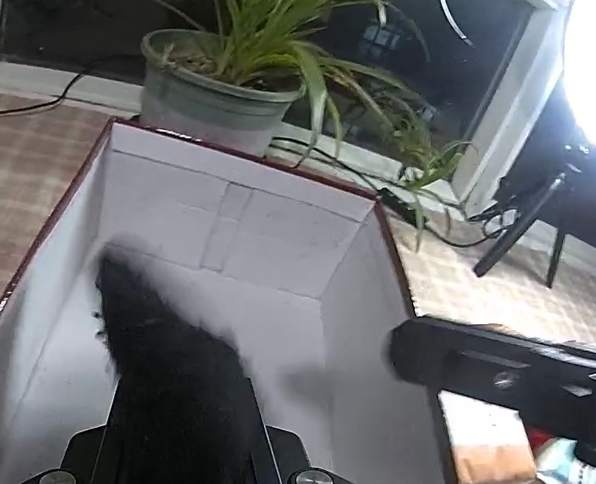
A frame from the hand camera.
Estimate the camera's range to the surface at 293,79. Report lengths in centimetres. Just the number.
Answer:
42.5
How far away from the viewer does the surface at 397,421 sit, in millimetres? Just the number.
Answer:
214
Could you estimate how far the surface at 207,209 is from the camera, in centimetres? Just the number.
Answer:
32.0
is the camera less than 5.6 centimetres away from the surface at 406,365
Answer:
no
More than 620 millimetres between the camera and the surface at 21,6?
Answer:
no
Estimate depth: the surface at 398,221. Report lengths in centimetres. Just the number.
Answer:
55.1
